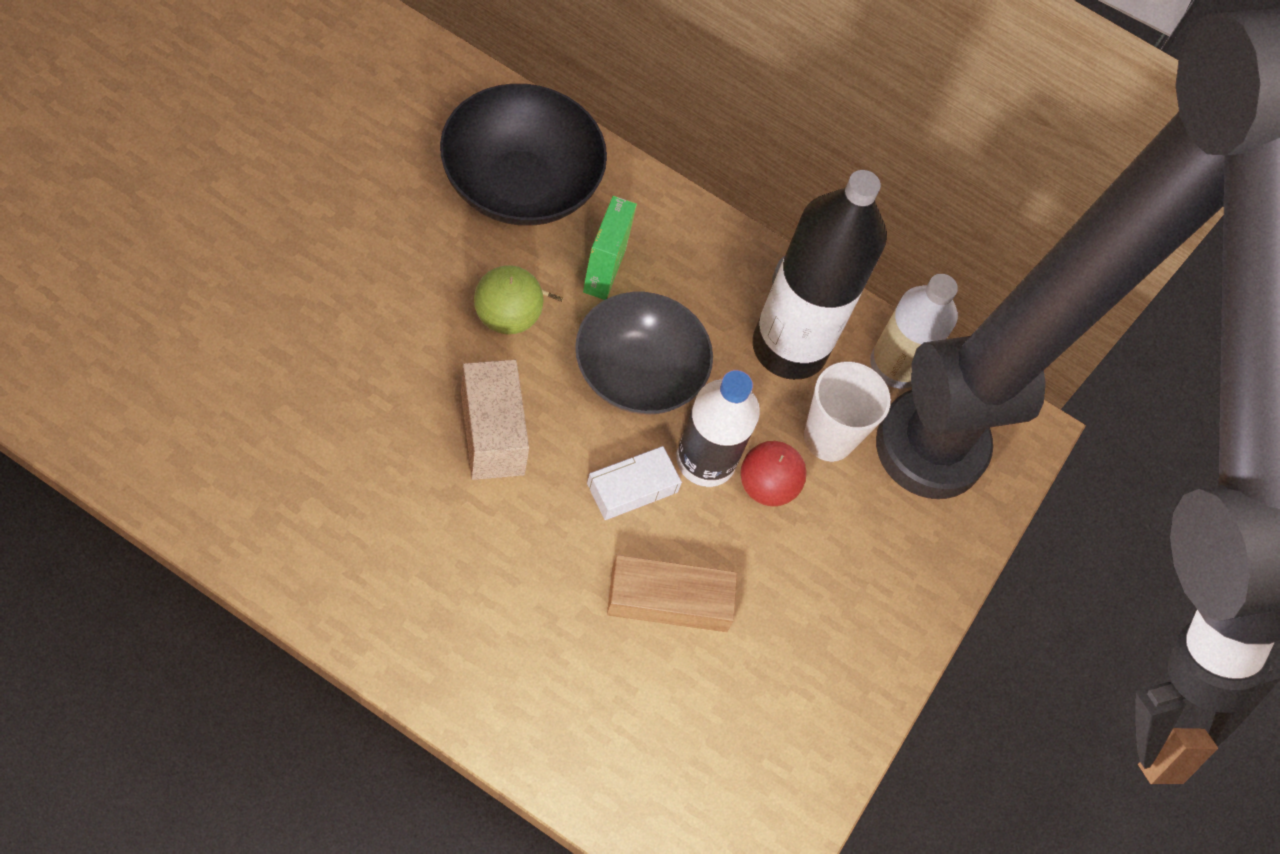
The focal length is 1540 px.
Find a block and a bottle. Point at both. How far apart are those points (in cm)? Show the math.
Block: pixel (672, 593), depth ≈ 153.8 cm
Bottle: pixel (821, 279), depth ≈ 153.1 cm
Difference across the image ≈ 34.5 cm
Depth difference = 153.8 - 153.1 = 0.7 cm
Total distance = sqrt(difference across the image^2 + depth difference^2) = sqrt(34.5^2 + 0.7^2) = 34.5 cm
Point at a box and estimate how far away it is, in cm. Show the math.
Position in the image: (634, 483)
Edges: (594, 497), (673, 467)
Size in pixels = sqrt((673 - 594)^2 + (497 - 467)^2) = 85 px
Real size ≈ 8.9 cm
Distance = focal length * real size / size in pixels = 1540 * 8.9 / 85 = 161.2 cm
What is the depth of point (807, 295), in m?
1.564
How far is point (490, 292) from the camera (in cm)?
163.4
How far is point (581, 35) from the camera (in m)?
2.267
